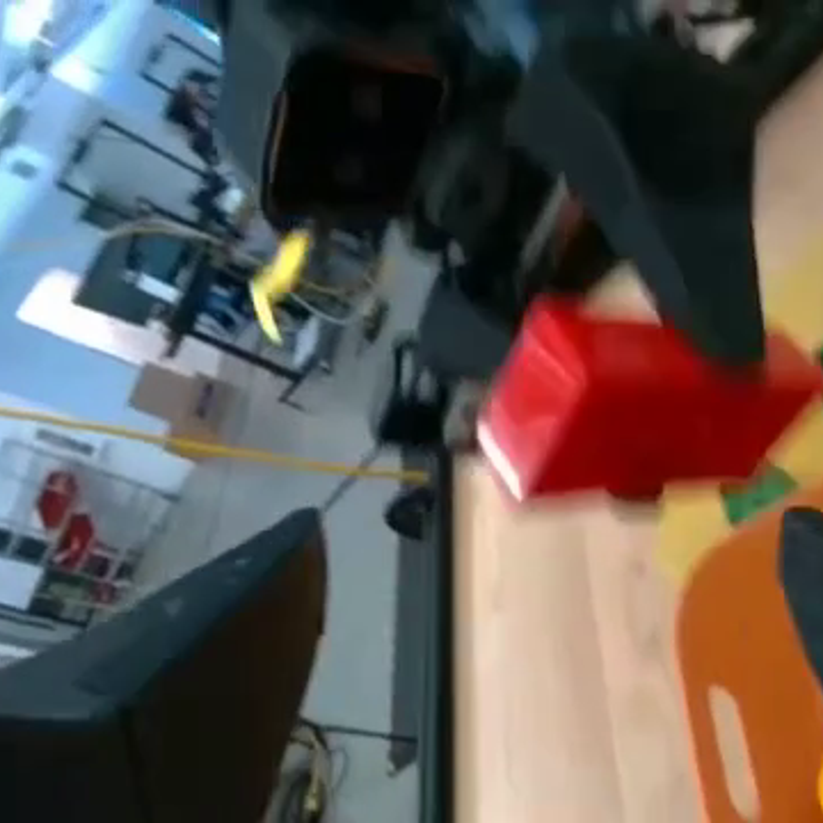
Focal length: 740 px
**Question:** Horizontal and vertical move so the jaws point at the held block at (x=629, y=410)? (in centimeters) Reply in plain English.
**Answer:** The alignment correction needed for the held block at (x=629, y=410) in the gripper's own frame is 1.2 cm to the right and 1.4 cm up.

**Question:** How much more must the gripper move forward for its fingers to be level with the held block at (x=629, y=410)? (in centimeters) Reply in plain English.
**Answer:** In the gripper's forward direction, the gap from the tips to the held block at (x=629, y=410) measures 2.1 cm.

